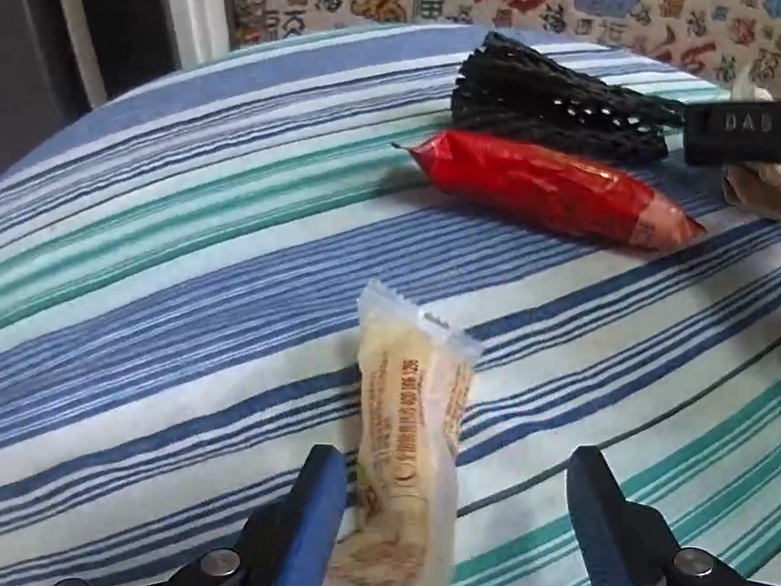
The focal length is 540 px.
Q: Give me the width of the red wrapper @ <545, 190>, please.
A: 0.032 m
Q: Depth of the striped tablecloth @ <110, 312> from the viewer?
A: 0.178 m
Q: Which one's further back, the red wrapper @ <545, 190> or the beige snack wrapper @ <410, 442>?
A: the red wrapper
